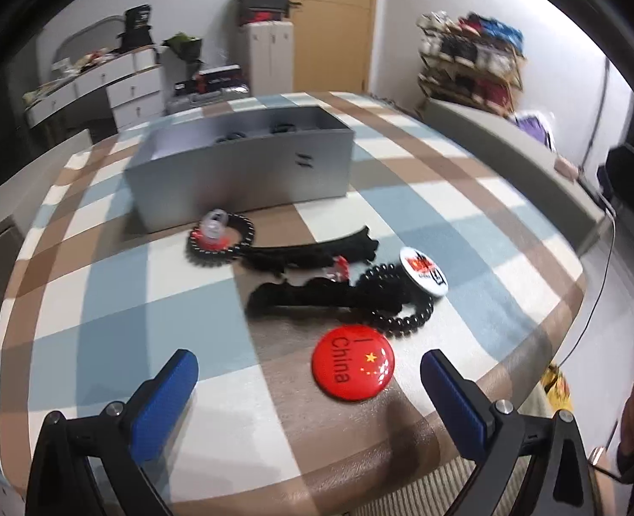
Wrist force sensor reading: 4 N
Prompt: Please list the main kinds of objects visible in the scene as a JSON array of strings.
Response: ["table", "checked cloth", "grey box", "round badges", "black beaded bands", "shoe rack", "shoes", "white drawers", "door", "gripper fingers"]

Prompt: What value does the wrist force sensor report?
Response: The wrist force sensor reports 4 N.

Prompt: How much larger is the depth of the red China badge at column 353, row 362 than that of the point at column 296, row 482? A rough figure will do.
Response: around 0.04 metres

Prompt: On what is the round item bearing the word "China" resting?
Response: It is resting on a table covered with a checked cloth.

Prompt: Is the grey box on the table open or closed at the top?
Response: The grey box is open at the top.

